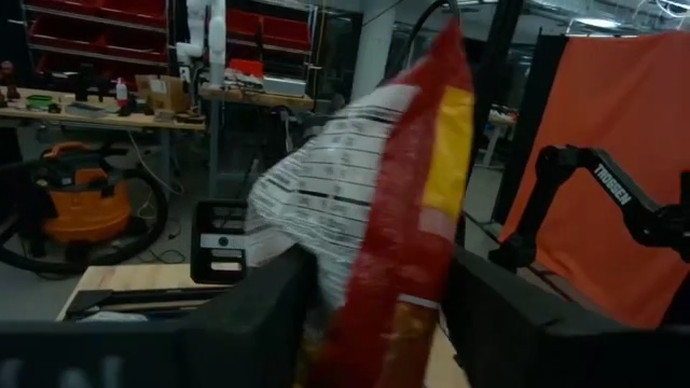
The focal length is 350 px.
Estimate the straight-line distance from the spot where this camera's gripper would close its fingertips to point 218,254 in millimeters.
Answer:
175

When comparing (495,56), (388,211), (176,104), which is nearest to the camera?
(388,211)

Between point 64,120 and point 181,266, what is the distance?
7.126 ft

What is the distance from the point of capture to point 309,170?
10.7 cm

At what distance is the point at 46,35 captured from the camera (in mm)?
3482

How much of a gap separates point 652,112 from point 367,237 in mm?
2594

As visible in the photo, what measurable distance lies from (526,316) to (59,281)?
2468 millimetres

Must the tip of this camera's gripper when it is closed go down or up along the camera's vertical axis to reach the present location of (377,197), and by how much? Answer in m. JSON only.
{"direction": "up", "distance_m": 0.019}

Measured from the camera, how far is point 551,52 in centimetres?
267.9

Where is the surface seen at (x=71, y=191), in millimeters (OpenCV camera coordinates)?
(-1564, -33, 1959)

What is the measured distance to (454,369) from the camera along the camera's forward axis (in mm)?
692

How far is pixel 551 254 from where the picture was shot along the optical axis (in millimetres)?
3106

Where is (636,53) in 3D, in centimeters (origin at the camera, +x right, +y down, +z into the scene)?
(176.2, -87.6, 210.2)

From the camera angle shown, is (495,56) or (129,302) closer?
(495,56)

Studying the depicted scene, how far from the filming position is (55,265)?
1909 mm

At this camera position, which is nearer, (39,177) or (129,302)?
(129,302)

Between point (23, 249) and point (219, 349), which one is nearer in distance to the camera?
point (219, 349)

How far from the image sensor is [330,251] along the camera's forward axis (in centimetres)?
9.6

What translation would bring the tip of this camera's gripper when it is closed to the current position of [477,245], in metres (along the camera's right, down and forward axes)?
(1.229, 0.439, 3.218)

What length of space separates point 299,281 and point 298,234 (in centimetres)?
2.1

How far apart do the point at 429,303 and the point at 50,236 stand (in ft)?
8.601

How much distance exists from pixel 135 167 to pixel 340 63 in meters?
3.428

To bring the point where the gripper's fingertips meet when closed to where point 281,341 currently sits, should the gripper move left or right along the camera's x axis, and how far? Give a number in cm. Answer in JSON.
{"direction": "left", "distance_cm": 2.4}

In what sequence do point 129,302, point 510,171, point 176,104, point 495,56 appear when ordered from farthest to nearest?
point 510,171 > point 176,104 > point 129,302 > point 495,56

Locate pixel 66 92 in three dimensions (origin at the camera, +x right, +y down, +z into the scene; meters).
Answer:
(-2.199, -0.822, 2.701)

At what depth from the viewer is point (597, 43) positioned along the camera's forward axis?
236.3cm

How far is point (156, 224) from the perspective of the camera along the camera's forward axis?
95.28 inches
